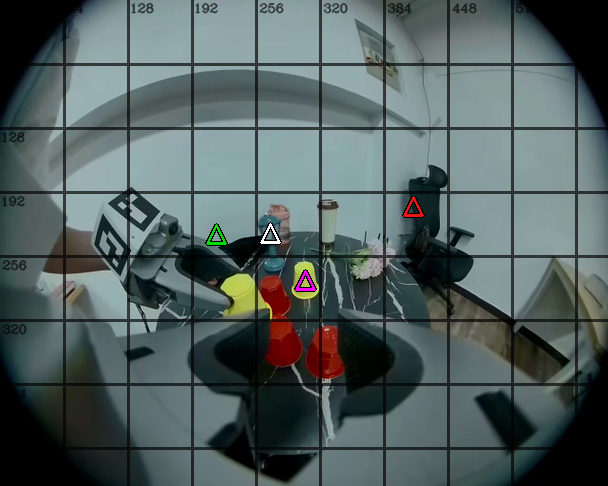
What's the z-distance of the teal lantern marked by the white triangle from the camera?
42.3 cm
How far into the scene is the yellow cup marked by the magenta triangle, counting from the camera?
34.2 cm
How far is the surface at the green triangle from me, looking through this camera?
66.5 cm
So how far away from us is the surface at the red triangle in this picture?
94.5 cm
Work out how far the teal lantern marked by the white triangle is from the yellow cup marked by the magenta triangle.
17.7 cm
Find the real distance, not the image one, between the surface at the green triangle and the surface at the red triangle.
136.0 cm
